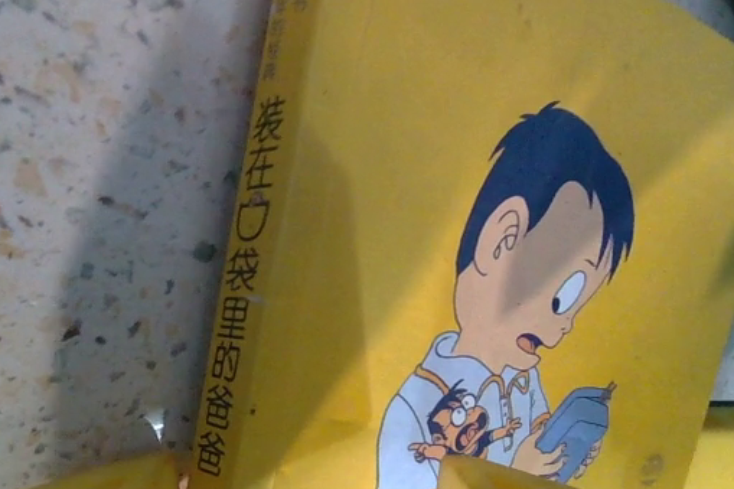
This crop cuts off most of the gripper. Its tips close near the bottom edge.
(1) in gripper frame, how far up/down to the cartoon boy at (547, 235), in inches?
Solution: up 1.2 inches
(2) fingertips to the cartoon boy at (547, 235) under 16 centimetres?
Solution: yes
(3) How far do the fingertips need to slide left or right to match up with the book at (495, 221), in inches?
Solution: right 1.4 inches
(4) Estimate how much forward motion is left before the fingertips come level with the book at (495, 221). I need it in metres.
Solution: approximately 0.031 metres
